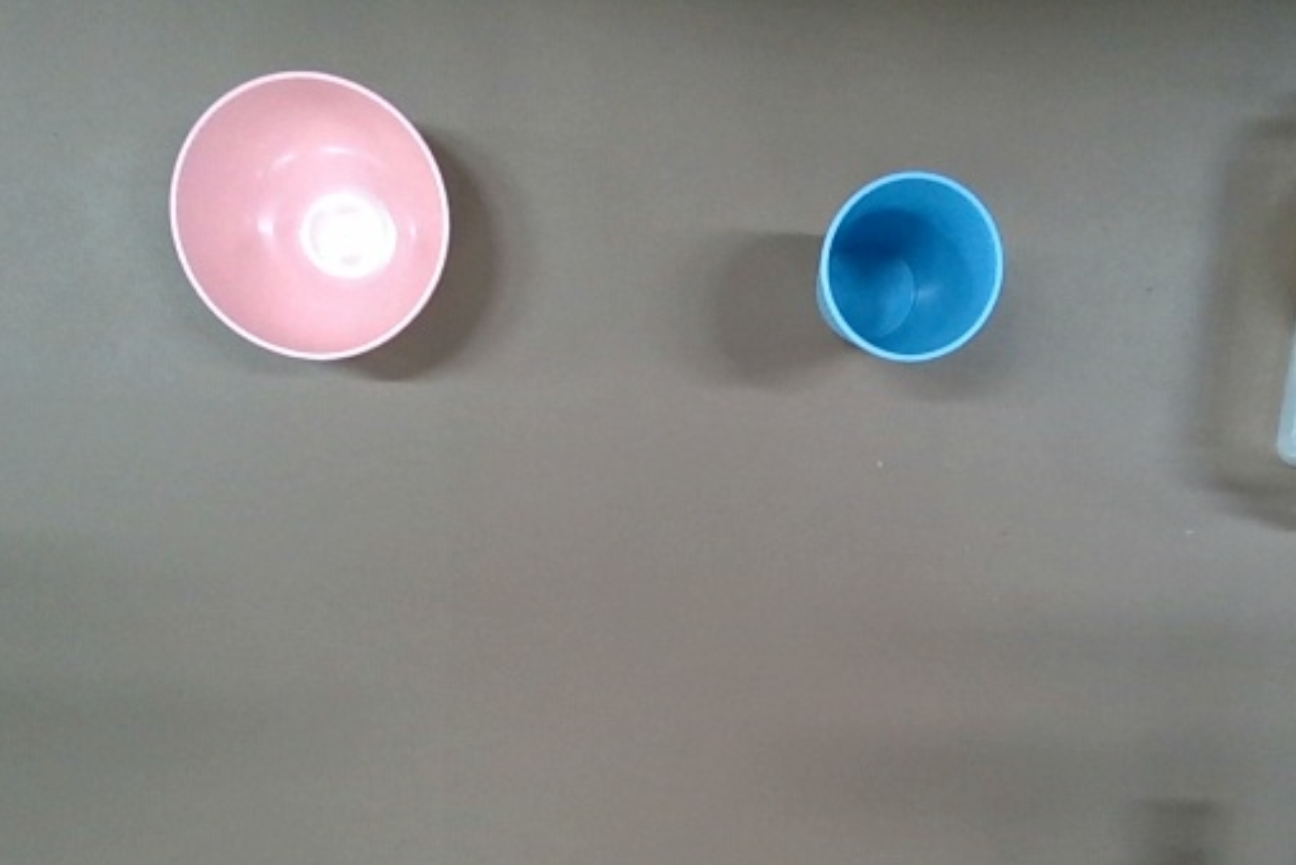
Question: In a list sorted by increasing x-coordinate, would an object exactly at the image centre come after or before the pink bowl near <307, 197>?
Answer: after

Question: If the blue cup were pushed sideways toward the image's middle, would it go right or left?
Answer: left

